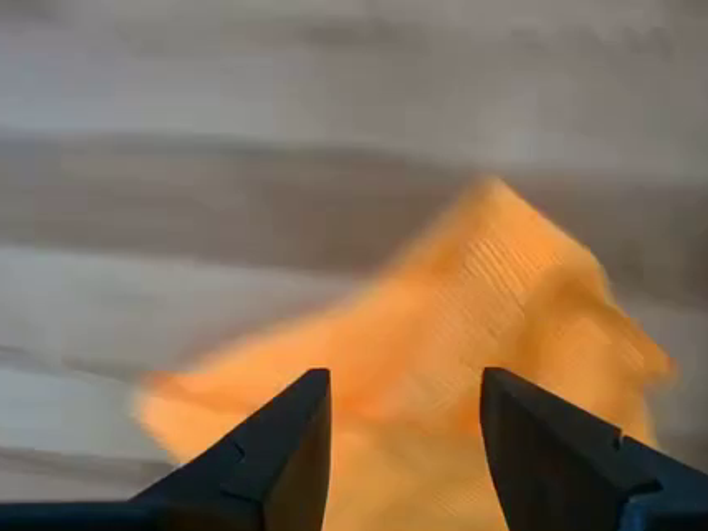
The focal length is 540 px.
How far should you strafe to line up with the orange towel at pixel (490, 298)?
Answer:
Measured left/right from the fingertips, the orange towel sits 31 millimeters to the right.
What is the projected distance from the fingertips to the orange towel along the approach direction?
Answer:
Moving straight along its axis, the tool tip reaches the level of the orange towel after 72 millimeters.
